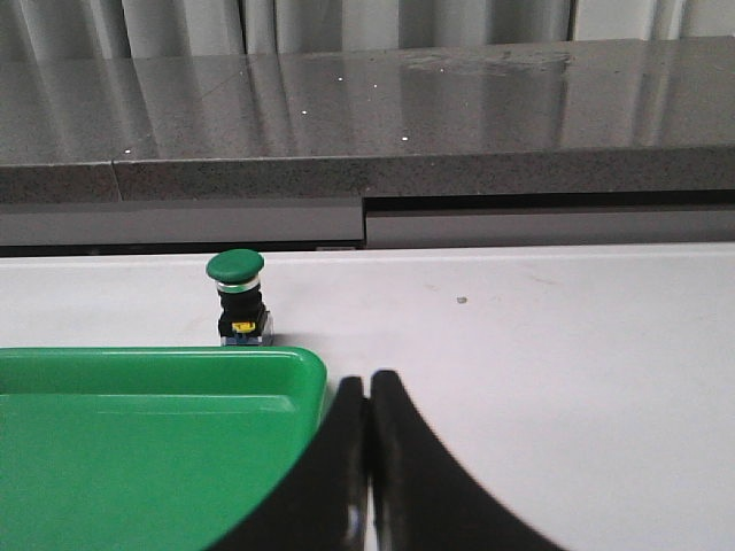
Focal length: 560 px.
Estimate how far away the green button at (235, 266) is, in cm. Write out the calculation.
True span ≈ 3.6 cm
Edges: (207, 266), (262, 266)
Apparent span = 262 - 207 = 55 px
Depth = focal length * true span / apparent span = 560 * 3.6 / 55 = 36.7 cm
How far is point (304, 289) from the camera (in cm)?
49.2
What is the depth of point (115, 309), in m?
0.479
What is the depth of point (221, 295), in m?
0.381
